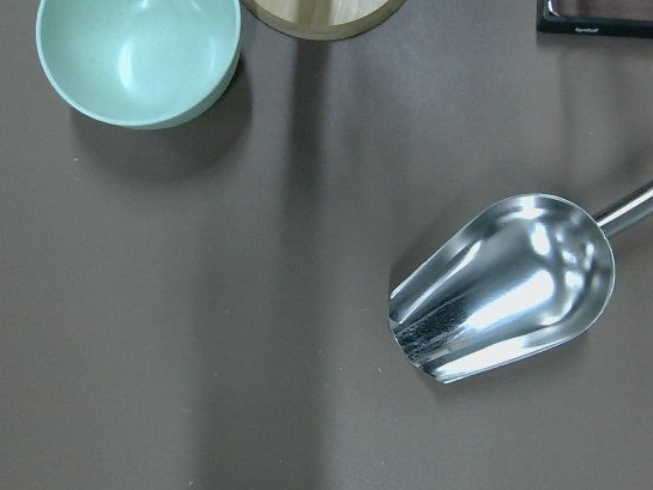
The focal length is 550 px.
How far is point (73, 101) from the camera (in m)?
0.36
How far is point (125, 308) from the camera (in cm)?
39.7
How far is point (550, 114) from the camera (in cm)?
39.8
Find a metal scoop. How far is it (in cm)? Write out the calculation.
Pixel: (521, 280)
Edges: (548, 196), (594, 321)
Apparent size = sqrt((594 - 548)^2 + (321 - 196)^2) = 133 px
True size: about 8.3 cm
Distance from the camera = focal length * true size / apparent size = 550 * 8.3 / 133 = 34.3 cm
